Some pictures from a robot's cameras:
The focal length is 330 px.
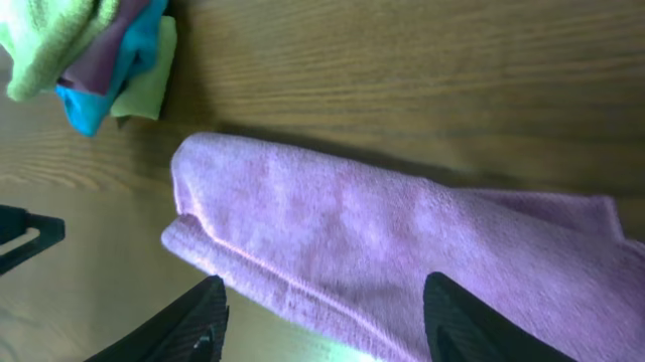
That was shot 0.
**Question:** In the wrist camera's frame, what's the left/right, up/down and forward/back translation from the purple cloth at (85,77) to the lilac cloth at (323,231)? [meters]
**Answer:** Right 0.215 metres; down 0.127 metres; back 0.088 metres.

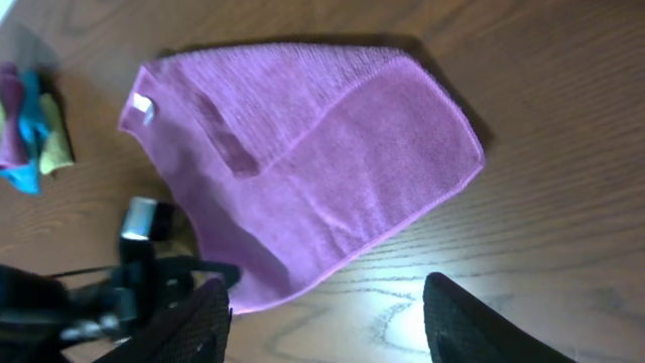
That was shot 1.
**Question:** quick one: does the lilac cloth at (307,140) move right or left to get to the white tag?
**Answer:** Left.

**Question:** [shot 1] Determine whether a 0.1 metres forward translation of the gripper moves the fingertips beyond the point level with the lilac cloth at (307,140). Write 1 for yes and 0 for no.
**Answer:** 0

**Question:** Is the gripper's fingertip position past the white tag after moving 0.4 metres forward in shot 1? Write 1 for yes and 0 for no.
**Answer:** 1

